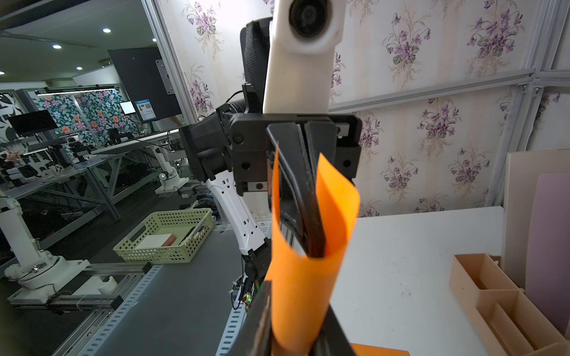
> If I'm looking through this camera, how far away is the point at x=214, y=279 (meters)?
about 0.626 meters
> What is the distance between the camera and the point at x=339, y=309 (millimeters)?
about 483 millimeters
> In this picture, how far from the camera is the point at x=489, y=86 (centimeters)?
about 57.0 centimeters
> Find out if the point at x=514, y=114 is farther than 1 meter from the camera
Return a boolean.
false
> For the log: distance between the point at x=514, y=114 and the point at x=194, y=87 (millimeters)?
about 1008 millimeters
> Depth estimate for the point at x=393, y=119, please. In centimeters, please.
about 66.1 centimeters
